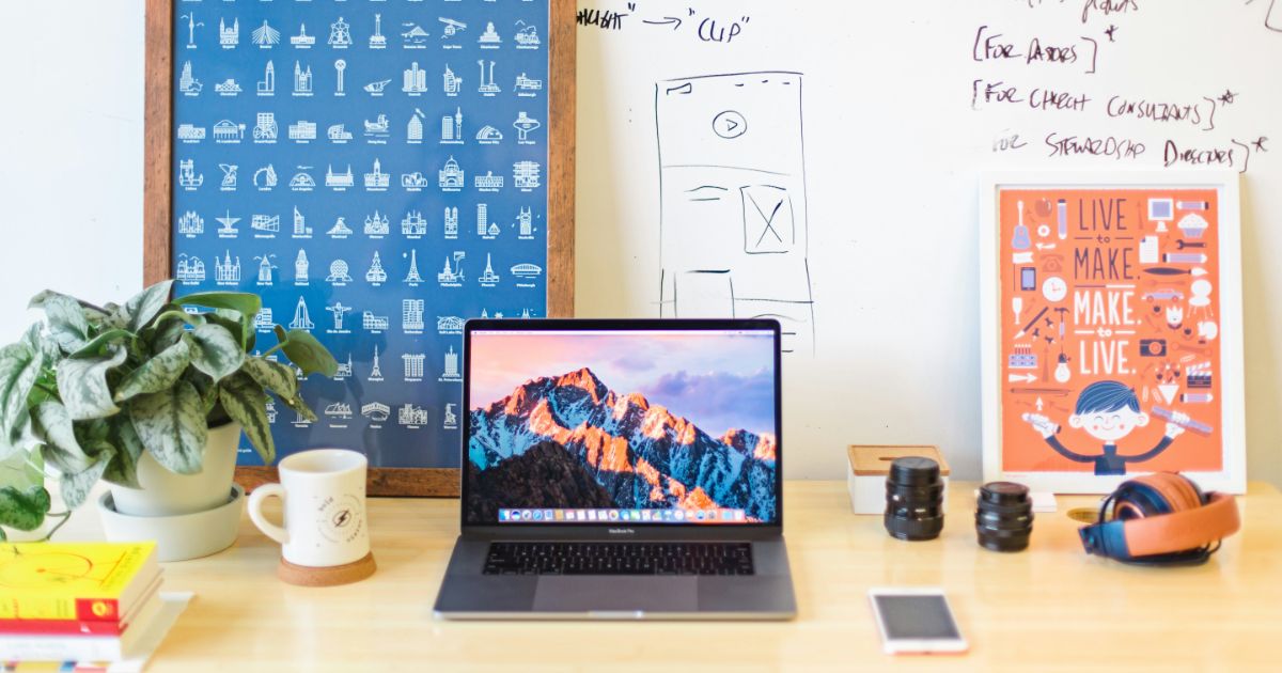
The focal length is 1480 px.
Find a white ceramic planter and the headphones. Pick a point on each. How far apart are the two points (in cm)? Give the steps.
White ceramic planter: pixel (181, 502), depth ~ 156.0 cm
Headphones: pixel (1161, 521), depth ~ 148.4 cm
Difference in the image plane ~ 100.4 cm
Depth difference = 156.0 - 148.4 = 7.6 cm
Straight-line distance = sqrt(difference in the image plane**2 + depth difference**2) = sqrt(100.4**2 + 7.6**2) = 100.7 cm
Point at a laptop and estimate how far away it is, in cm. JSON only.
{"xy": [620, 473], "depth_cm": 161.8}
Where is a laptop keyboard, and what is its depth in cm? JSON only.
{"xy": [618, 558], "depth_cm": 154.1}
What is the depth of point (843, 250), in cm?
180.8
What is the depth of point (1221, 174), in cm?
176.6
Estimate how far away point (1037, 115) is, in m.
1.781
